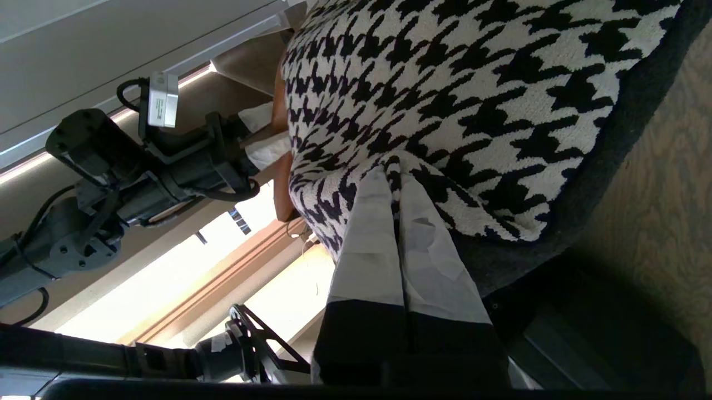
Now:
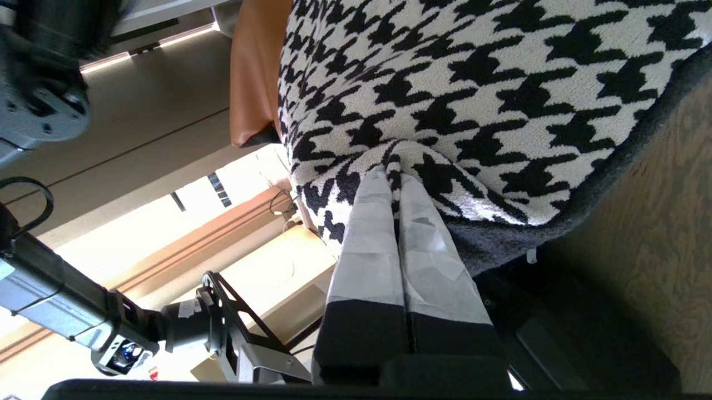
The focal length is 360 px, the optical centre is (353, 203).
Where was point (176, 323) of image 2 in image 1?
[210, 358]
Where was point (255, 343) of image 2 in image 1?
[286, 368]
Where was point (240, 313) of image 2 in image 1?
[269, 341]
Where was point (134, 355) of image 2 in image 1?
hidden
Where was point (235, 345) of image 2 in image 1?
[267, 372]
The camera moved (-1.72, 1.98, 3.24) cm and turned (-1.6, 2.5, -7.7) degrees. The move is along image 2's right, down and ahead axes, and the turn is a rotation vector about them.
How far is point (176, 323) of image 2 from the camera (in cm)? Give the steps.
Match in image 1: (210, 358)
Lens distortion: small
Without the rotation = (210, 358) rotated by (1.6, -2.5, 7.7) degrees = (174, 327)
Parallax in y = 327 - 323 = 4 px, too small to triangulate
Depth by eye ~ 61.9 cm
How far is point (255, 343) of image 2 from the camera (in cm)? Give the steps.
Match in image 1: (286, 368)
Lens distortion: small
Without the rotation = (286, 368) rotated by (1.6, -2.5, 7.7) degrees = (250, 346)
Parallax in x = 250 - 255 = -5 px, too small to triangulate
Depth by eye ~ 55.1 cm
